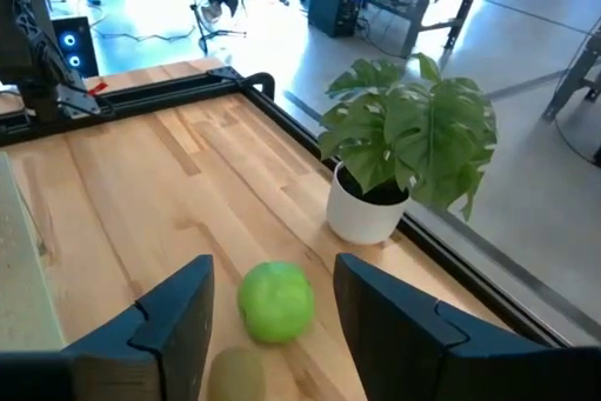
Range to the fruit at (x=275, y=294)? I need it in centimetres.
approximately 35.7 centimetres
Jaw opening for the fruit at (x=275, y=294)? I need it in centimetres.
approximately 7.2 centimetres
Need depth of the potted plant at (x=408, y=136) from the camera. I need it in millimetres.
approximately 332 millimetres
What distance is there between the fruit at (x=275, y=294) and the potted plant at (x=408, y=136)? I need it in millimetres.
approximately 184 millimetres
